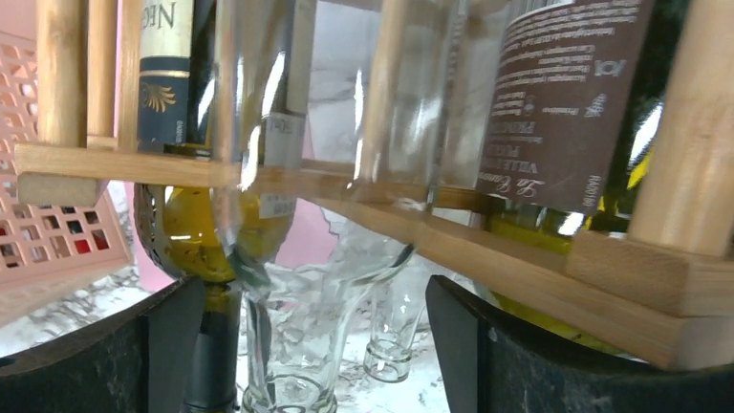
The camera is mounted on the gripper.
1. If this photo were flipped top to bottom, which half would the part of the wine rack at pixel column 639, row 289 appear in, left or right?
Right.
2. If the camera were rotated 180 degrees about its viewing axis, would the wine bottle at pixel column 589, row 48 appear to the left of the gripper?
Yes.
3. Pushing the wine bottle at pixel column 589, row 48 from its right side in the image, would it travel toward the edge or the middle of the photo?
The middle.
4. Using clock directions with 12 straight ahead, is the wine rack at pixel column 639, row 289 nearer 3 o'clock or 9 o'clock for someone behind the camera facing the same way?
3 o'clock.
